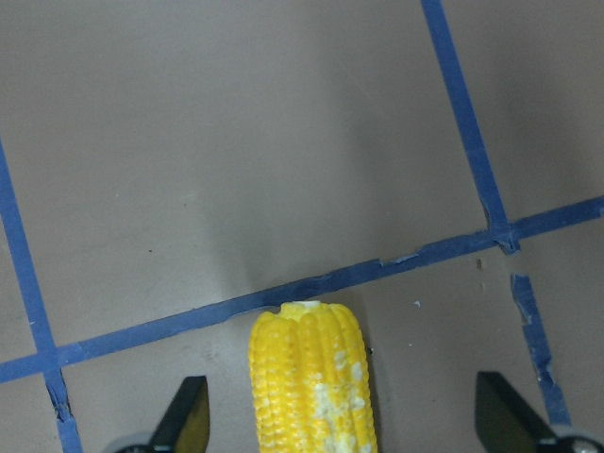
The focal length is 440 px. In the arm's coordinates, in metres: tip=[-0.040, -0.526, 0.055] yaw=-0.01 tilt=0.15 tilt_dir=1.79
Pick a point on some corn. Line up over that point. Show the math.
Corn: at (309, 375)
Spot straight below the gripper: (337, 375)
Offset right in the image ≈ -0.011 m
Offset up in the image ≈ 0.000 m
Image right, in the arm's axes = (cos(yaw), sin(yaw)) = (cos(-0.01), sin(-0.01)) = (1.000, -0.010)
Image up, in the arm's axes = (-sin(yaw), cos(yaw)) = (0.010, 1.000)
Move = offset right × image right + offset up × image up = -0.011 × (1.000, -0.010) + 0.000 × (0.010, 1.000) = (-0.011, 0.000) m
Target = tip + move = (-0.040, -0.526) + (-0.011, 0.000) = (-0.051, -0.526) m
Distance to move = √((-0.011)² + 0.000²) = 0.011 m
Lined up to begin with (within 0.02 m)? 0.011 < 0.02, so yes
